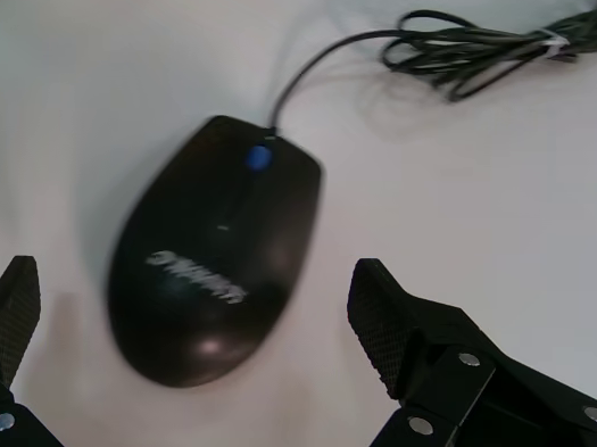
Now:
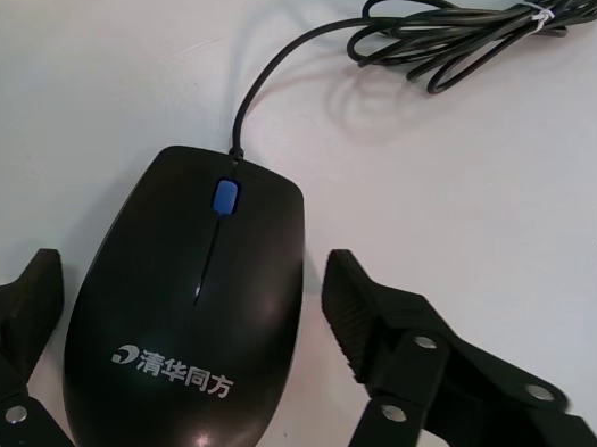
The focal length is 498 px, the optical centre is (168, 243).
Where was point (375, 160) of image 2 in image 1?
[395, 153]
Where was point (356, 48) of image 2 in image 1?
[387, 56]
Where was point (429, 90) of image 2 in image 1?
[451, 98]
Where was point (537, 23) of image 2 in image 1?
[548, 48]
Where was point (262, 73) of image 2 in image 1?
[305, 66]
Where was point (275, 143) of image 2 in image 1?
[306, 132]
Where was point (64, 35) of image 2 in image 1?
[134, 20]
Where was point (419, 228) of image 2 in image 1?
[427, 213]
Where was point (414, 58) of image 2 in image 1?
[439, 70]
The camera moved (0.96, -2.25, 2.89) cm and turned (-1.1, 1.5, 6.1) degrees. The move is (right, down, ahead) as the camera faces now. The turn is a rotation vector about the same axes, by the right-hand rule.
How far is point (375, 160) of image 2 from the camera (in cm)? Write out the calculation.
Same point in image 1: (395, 153)
Lens distortion: small
Without the rotation = (395, 153) rotated by (1.1, -1.5, -6.1) degrees = (369, 121)
Disparity in y = 121 - 160 = -39 px
Pixels from centre = 121 - 243 = -122 px
Depth = (focal length × move down - pixels from centre × move ahead) / disparity = (498 × (-2.25) - (-122) × 2.89) / (-39) = (-1120.5 - (-352.58)) / (-39) = -767.92 / (-39) = 19.7 cm
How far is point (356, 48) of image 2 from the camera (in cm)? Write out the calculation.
Same point in image 1: (387, 56)
Lens distortion: small
Without the rotation = (387, 56) rotated by (1.1, -1.5, -6.1) degrees = (352, 26)
Disparity in y = 26 - 48 = -22 px
Pixels from centre = 26 - 243 = -217 px
Depth = (focal length × move down - pixels from centre × move ahead) / disparity = (498 × (-2.25) - (-217) × 2.89) / (-22) = (-1120.5 - (-627.13)) / (-22) = -493.37 / (-22) = 22.4 cm
